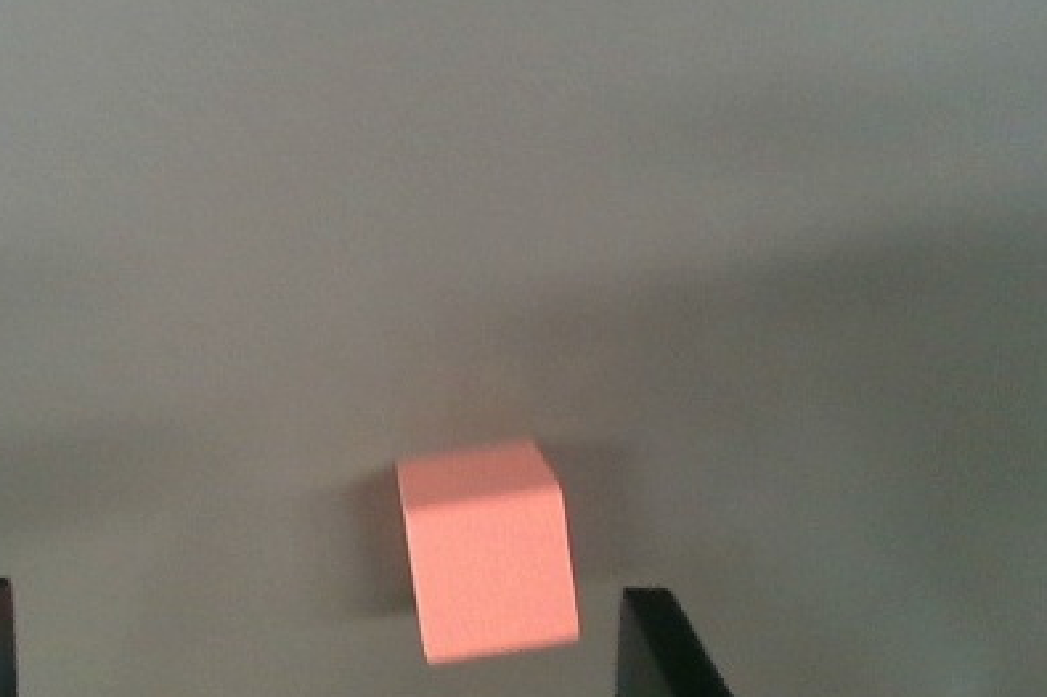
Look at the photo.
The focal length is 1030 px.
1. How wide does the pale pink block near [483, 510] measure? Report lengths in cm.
Maybe 6 cm.
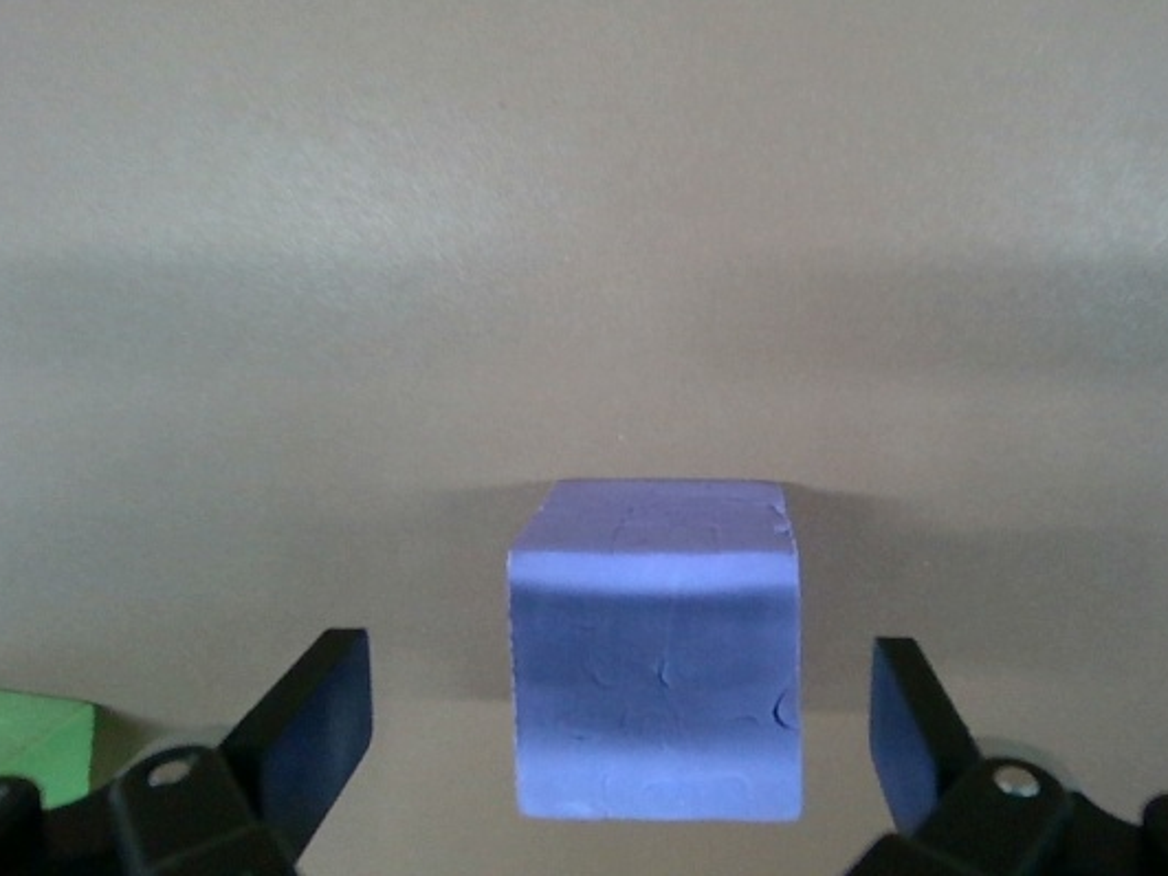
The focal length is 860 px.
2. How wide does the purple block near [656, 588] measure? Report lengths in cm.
Maybe 6 cm.
